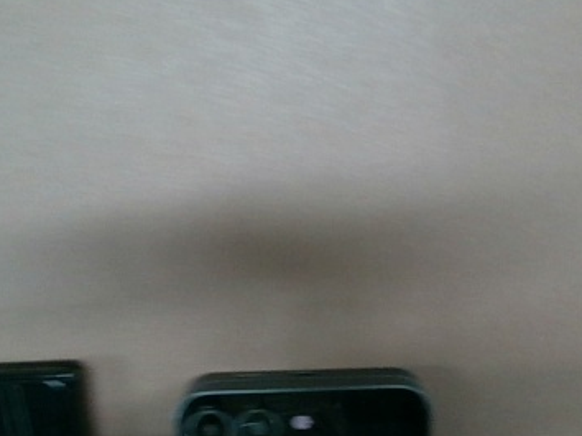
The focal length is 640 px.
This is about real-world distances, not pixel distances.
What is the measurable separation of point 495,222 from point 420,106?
0.128 ft

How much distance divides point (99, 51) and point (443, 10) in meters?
0.09

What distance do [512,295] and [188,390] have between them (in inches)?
3.81

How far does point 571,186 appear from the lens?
0.584 ft

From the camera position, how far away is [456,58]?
0.17m

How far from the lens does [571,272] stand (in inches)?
7.12

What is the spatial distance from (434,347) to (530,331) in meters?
0.03

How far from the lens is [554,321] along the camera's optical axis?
0.18m

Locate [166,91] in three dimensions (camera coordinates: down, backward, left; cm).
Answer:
(-3.3, -17.4, 3.3)

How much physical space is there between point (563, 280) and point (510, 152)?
0.133 ft

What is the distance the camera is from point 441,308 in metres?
0.18

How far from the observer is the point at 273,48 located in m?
0.17

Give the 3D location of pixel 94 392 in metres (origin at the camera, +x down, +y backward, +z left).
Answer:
(0.051, -0.184, 0.058)

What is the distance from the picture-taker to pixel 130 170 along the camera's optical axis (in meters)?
0.18

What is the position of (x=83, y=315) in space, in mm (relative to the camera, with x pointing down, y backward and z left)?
(28, -182, 59)

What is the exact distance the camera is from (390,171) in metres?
0.18

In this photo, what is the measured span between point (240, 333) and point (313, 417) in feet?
0.11

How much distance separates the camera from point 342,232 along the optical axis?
17.9 cm

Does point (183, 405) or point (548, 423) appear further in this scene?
point (548, 423)
